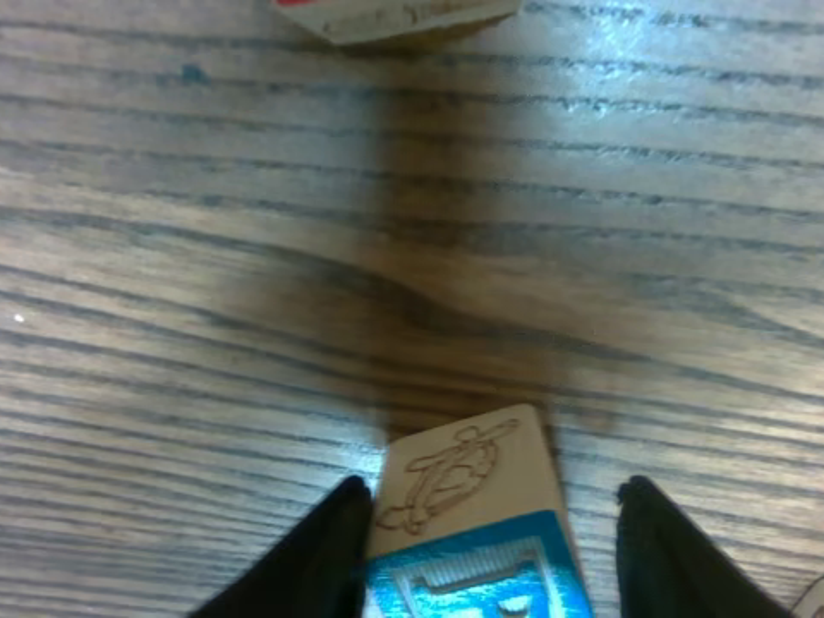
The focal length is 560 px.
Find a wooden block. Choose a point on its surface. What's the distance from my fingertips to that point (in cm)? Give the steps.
Where the fingertips would meet: at (482, 507), depth ≈ 9.5 cm
Wooden block: at (469, 543), depth ≈ 7.9 cm
Forward = object depth - fingertip depth = 7.9 - 9.5 = -1.6 cm
Right of the fingertips ≈ -0.2 cm
Down from the fingertips ≈ -0.1 cm
Total distance = sqrt(forward^2 + right^2 + down^2) = sqrt((-1.6)^2 + (-0.2)^2 + (-0.1)^2) = 1.6 cm
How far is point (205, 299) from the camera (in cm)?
9.7
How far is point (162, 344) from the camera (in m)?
0.10
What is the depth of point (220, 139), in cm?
8.8
